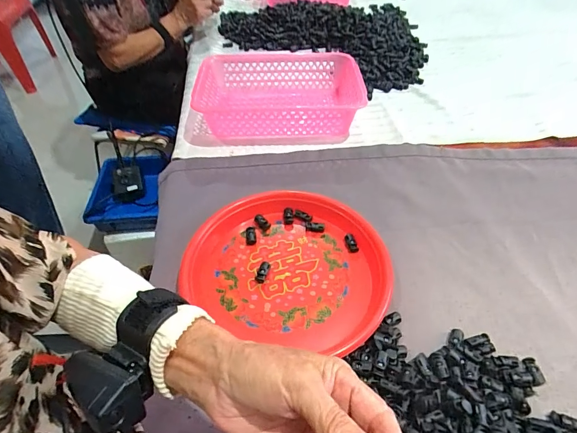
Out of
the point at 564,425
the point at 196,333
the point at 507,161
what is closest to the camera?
the point at 196,333

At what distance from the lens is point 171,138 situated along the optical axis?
1.105 meters

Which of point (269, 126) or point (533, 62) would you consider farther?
point (533, 62)

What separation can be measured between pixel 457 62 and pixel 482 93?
0.530 feet

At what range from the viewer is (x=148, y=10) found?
3.167 ft

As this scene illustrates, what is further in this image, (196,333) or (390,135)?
(390,135)

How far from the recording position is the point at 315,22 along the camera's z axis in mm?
995

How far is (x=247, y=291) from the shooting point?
456mm

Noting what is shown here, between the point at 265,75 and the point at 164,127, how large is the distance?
0.449 metres

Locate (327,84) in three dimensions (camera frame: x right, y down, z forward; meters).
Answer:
(0.085, -0.290, 0.795)

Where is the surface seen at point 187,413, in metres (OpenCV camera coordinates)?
(-0.100, 0.196, 0.360)

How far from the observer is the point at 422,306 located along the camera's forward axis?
1.463 feet

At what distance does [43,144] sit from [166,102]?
109.8 cm

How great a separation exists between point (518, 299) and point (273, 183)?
0.384m

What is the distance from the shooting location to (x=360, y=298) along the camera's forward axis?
0.448 m

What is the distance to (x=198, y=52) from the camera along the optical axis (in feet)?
3.142

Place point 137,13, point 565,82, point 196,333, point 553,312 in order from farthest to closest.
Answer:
point 137,13, point 565,82, point 553,312, point 196,333

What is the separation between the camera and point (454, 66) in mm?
881

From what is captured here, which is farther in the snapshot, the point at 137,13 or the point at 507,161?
the point at 137,13

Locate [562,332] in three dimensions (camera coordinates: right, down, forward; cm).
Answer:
(31.8, 13.5, 42.0)

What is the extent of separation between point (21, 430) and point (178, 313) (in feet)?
0.487

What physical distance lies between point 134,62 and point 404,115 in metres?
0.699

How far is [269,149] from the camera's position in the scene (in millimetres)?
669
